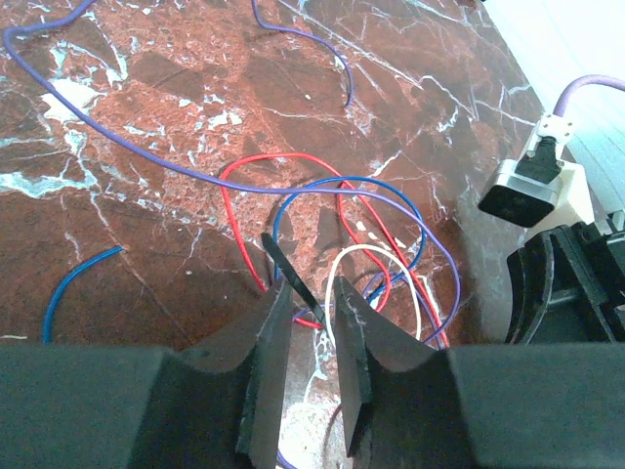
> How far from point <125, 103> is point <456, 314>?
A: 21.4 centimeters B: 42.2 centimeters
A
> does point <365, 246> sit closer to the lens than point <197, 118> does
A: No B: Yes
A
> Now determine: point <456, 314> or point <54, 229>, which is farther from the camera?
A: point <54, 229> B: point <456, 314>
B
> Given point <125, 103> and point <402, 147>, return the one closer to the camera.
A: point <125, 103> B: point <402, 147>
A
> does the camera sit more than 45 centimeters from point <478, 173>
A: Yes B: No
B
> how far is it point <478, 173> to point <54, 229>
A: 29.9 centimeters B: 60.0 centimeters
A
